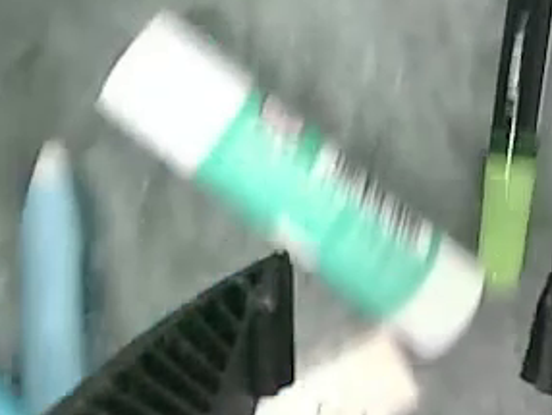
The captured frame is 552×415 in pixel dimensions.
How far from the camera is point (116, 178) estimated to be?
182mm

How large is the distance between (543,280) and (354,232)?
51 millimetres

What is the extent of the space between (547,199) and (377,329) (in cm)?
4.7

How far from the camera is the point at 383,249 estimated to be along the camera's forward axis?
6.47 inches

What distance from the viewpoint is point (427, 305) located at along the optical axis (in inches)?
6.59

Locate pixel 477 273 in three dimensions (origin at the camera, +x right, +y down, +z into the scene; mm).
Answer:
(40, 13, 172)

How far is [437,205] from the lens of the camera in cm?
18.4

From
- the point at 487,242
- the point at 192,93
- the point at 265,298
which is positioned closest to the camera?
the point at 265,298

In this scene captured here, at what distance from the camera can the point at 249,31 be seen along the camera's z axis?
0.582ft

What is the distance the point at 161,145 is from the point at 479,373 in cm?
8.5

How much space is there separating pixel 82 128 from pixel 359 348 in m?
0.071

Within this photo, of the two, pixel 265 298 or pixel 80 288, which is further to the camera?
pixel 80 288

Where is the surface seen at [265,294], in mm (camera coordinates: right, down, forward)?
(-1, 12, 121)

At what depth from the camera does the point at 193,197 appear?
7.19 inches

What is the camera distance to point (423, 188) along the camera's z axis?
183 millimetres

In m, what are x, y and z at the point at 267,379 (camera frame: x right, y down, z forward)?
(-0.001, 0.024, 0.122)

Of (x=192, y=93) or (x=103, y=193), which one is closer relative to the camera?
(x=192, y=93)

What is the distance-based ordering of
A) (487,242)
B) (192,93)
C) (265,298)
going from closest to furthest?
1. (265,298)
2. (192,93)
3. (487,242)

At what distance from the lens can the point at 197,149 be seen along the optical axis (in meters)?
0.163

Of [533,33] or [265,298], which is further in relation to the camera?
[533,33]

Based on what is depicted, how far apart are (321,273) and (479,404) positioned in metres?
0.046

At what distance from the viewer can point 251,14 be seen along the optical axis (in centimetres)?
17.7
